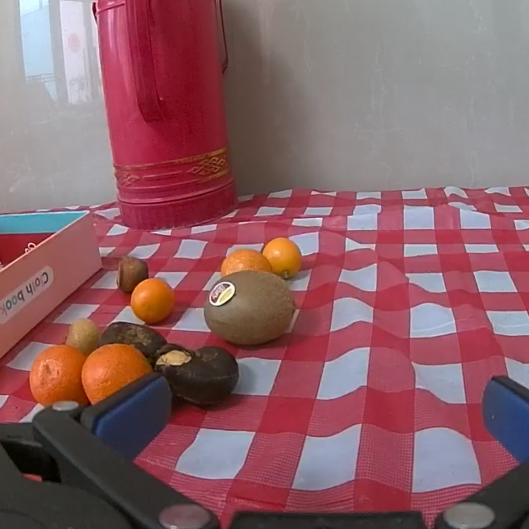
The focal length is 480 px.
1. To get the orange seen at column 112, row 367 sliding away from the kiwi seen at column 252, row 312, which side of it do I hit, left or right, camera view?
right
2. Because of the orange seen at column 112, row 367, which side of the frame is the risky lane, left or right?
left
